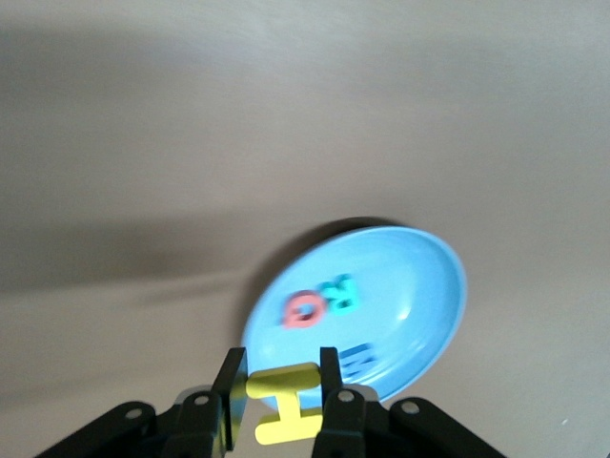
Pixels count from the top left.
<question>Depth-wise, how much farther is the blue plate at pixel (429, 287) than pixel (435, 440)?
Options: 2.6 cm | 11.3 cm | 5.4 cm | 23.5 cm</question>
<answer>23.5 cm</answer>
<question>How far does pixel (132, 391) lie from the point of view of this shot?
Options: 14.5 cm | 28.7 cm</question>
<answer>28.7 cm</answer>
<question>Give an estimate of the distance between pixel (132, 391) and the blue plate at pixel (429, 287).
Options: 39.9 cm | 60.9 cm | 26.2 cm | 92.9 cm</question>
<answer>26.2 cm</answer>
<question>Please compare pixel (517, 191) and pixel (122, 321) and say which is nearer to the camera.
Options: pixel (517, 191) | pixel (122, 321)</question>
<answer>pixel (122, 321)</answer>
